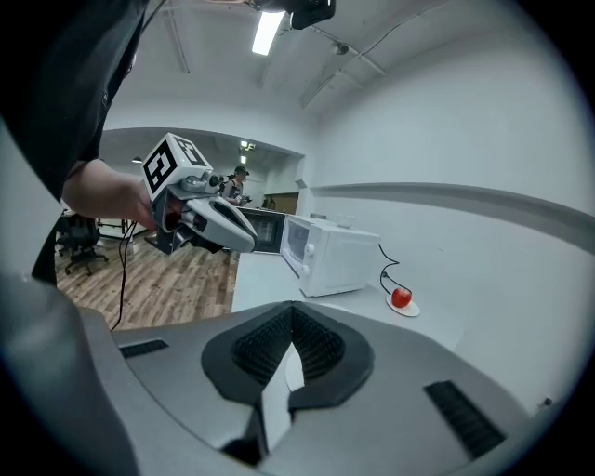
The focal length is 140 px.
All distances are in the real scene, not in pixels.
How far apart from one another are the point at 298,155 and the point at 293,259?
273.5 centimetres

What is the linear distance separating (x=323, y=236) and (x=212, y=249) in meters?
0.304

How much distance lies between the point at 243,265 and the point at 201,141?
19.940 ft

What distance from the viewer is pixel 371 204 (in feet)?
5.123

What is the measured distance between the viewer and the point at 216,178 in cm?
19.6

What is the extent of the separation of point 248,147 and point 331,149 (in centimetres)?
346.2

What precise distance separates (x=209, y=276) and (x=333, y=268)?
183.8 cm

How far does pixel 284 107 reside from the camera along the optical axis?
2212mm

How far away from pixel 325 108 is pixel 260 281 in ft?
10.778

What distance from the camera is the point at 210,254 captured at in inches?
92.22

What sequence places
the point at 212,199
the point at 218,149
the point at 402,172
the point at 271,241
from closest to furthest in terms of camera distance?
the point at 212,199, the point at 271,241, the point at 402,172, the point at 218,149

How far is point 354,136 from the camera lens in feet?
5.384

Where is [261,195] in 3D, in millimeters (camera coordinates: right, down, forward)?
(-1383, -1634, 5643)

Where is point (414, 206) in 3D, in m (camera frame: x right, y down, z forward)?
(1.128, -0.265, 1.077)

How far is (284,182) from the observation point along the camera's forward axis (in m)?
4.483

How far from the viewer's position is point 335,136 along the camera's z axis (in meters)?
2.055

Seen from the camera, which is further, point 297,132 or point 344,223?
point 297,132

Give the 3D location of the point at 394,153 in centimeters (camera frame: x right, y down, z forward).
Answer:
(101.7, -82.6, 113.3)

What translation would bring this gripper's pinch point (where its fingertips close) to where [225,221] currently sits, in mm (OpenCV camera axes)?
(-78, -69, 54)

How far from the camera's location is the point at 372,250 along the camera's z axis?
52.6 cm

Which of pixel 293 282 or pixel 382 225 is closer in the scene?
pixel 293 282

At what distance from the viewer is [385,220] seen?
1.375m

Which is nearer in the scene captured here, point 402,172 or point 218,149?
point 402,172

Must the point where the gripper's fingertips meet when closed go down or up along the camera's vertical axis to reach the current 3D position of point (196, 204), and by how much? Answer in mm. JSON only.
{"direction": "up", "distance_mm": 90}

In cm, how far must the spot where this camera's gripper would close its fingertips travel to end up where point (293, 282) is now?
49.8

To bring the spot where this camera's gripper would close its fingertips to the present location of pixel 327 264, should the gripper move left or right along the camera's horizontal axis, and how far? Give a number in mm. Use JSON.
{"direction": "right", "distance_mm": 116}

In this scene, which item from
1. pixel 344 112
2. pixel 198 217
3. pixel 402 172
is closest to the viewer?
pixel 198 217
